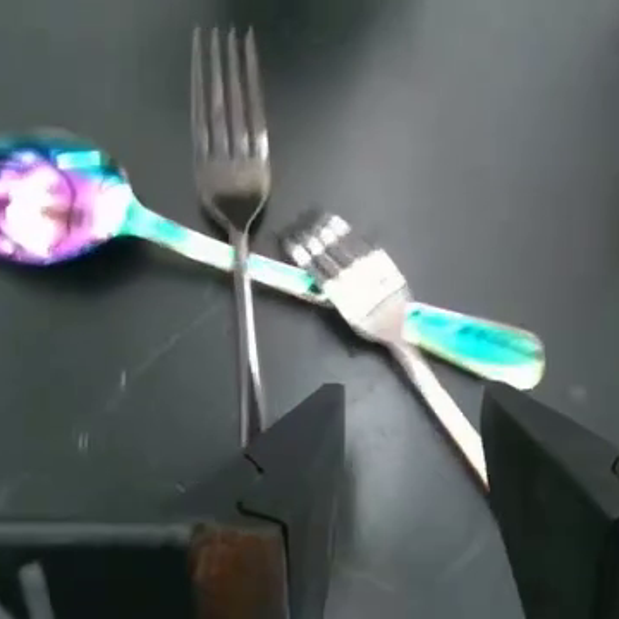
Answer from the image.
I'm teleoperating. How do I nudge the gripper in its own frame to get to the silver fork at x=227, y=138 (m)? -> Left by 0.057 meters; up by 0.044 meters; forward by 0.114 meters.
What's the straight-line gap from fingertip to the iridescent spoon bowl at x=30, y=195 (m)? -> About 0.135 meters.
